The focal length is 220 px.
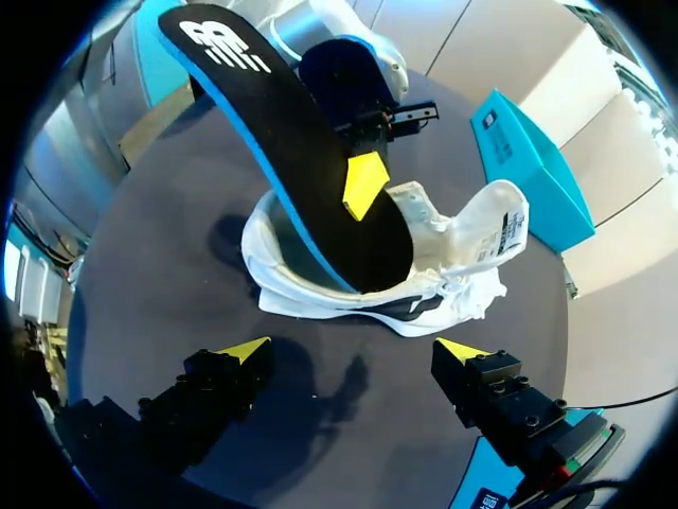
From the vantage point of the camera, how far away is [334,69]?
0.127 metres

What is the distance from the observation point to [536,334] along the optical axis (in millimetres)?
300

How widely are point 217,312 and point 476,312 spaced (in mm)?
268

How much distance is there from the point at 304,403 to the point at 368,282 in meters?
0.148

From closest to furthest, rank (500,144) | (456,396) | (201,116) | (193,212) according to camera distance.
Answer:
(456,396) < (193,212) < (201,116) < (500,144)

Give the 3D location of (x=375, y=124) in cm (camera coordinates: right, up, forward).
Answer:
(1.7, 10.8, 15.3)

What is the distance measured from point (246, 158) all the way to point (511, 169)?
45.7 cm

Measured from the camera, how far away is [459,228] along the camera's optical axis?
0.169m

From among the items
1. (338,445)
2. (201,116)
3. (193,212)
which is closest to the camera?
(338,445)

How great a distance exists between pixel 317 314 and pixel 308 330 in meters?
0.022

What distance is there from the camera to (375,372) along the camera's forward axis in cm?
21.6

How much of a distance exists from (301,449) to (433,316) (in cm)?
19.8

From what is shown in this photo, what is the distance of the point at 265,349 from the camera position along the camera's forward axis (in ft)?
0.313

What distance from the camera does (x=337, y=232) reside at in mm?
115

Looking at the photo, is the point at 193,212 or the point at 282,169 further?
the point at 193,212

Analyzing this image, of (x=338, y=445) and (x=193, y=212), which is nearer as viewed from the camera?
(x=338, y=445)

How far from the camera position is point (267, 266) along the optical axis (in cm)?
13.2

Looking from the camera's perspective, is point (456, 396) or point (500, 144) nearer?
point (456, 396)

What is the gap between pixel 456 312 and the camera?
0.693 feet

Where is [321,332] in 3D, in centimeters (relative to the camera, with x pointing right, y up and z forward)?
(-3.3, -7.2, 21.7)

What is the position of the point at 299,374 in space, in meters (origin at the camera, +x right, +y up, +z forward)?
(-0.054, -0.113, 0.196)

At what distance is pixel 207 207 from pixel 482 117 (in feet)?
2.159

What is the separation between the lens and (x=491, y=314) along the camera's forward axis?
282 millimetres
